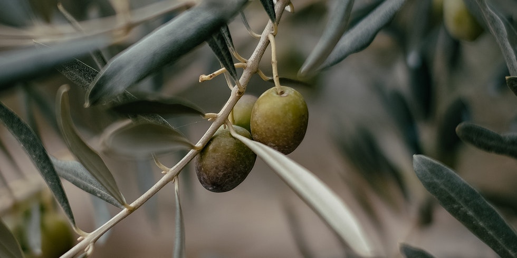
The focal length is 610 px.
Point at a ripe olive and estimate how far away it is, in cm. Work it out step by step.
Pixel: (279, 119)
Edge pixels: (277, 150), (282, 86)
Size in the image = sqrt((282 - 277)**2 + (150 - 86)**2) = 64 px
Physical size ~ 2.0 cm
Distance from the camera = focal length * physical size / size in the image = 610 * 2.0 / 64 = 19.1 cm
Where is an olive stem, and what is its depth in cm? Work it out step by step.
Pixel: (275, 64)
Edge pixels: (270, 33), (278, 94)
Size in the image = sqrt((278 - 270)**2 + (94 - 33)**2) = 62 px
Physical size ~ 1.9 cm
Distance from the camera = focal length * physical size / size in the image = 610 * 1.9 / 62 = 18.7 cm
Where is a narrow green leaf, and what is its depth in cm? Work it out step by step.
Pixel: (83, 147)
Edge pixels: (58, 91), (122, 204)
Size in the image = sqrt((122 - 58)**2 + (204 - 91)**2) = 130 px
Physical size ~ 3.8 cm
Distance from the camera = focal length * physical size / size in the image = 610 * 3.8 / 130 = 17.8 cm
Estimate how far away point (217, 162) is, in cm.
18.6
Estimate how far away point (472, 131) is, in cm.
19.9
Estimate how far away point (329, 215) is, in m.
0.136
